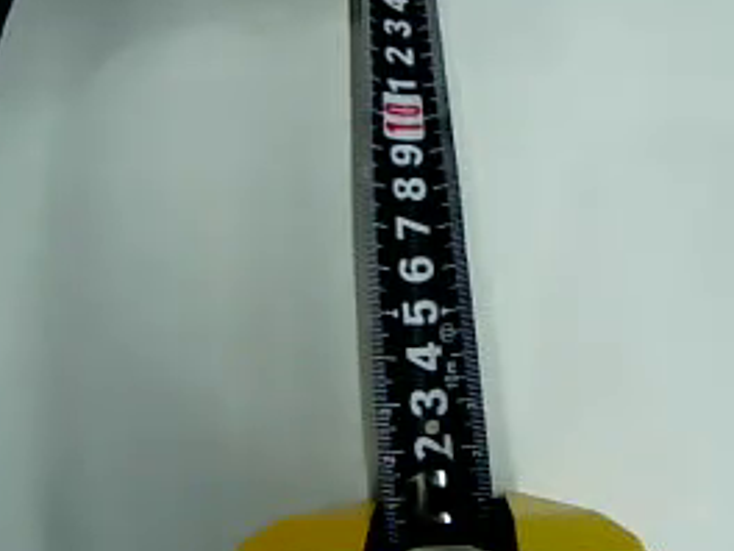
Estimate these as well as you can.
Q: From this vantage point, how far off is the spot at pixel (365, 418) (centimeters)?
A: 13.9 centimeters
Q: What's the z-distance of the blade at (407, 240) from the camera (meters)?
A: 0.134 meters
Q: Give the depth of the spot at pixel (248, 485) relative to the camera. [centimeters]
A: 13.9 centimeters
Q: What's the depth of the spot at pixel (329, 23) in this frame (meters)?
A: 0.169 meters
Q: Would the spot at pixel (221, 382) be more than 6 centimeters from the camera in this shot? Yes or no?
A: Yes
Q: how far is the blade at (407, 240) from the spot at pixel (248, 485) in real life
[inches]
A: 2.8 inches
